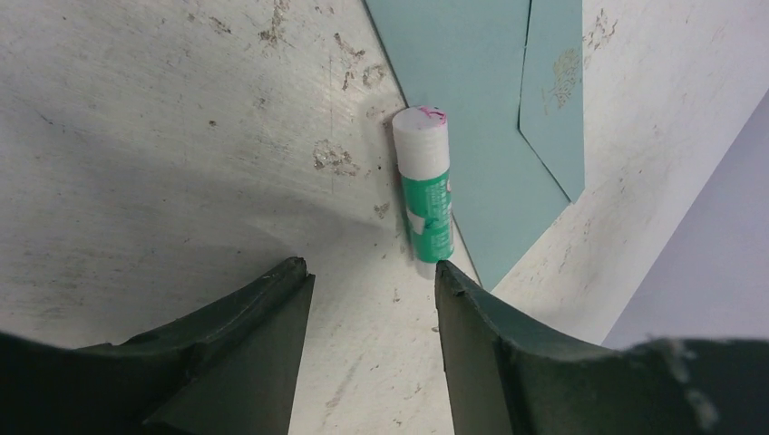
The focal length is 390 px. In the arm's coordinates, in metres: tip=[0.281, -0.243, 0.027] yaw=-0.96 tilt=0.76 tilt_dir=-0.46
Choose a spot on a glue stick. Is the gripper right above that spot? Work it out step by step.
Glue stick: pixel (420, 122)
Spot straight below the gripper: (340, 244)
Gap right in the picture: about 0.028 m
Gap up in the picture: about 0.049 m
Picture right, in the arm's axes = (cos(yaw), sin(yaw)) = (cos(-0.96), sin(-0.96)) = (0.574, -0.819)
Picture up, in the arm's axes = (-sin(yaw), cos(yaw)) = (0.819, 0.574)
Move = gap right * picture right + gap up * picture up = 0.028 * (0.574, -0.819) + 0.049 * (0.819, 0.574) = (0.056, 0.005) m
Target = tip + move = (0.281, -0.243) + (0.056, 0.005) = (0.337, -0.238) m
Distance to move = sqrt(0.056^2 + 0.005^2) = 0.056 m
Lined up (within 0.02 m)? 0.056 >= 0.02, so no
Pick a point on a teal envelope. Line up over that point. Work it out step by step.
Teal envelope: pixel (484, 54)
Spot straight below the gripper: (340, 244)
Gap right in the picture: about 0.074 m
Gap up in the picture: about 0.066 m
Picture right, in the arm's axes = (cos(yaw), sin(yaw)) = (cos(-0.96), sin(-0.96)) = (0.574, -0.819)
Picture up, in the arm's axes = (-sin(yaw), cos(yaw)) = (0.819, 0.574)
Move = gap right * picture right + gap up * picture up = 0.074 * (0.574, -0.819) + 0.066 * (0.819, 0.574) = (0.097, -0.023) m
Target = tip + move = (0.281, -0.243) + (0.097, -0.023) = (0.378, -0.266) m
Distance to move = sqrt(0.097^2 + (-0.023)^2) = 0.100 m
Lined up before moving (within 0.02 m)? 0.100 >= 0.02, so no
